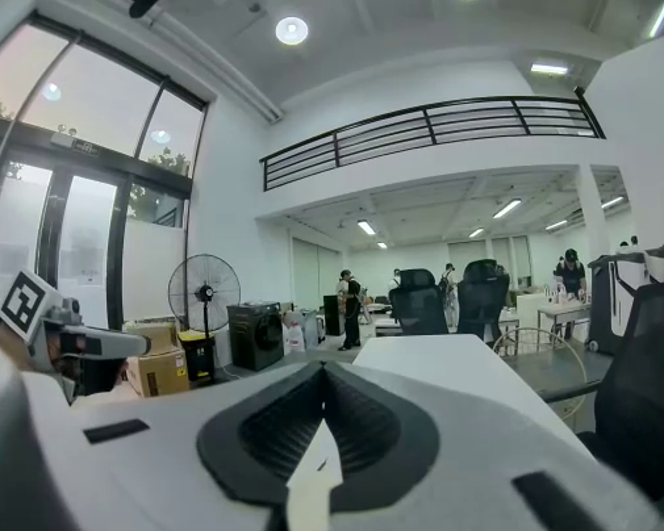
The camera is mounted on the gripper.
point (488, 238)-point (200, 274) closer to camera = point (200, 274)
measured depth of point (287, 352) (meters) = 3.01
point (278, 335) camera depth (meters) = 2.68
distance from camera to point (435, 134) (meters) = 2.45
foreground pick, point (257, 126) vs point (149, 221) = point (149, 221)
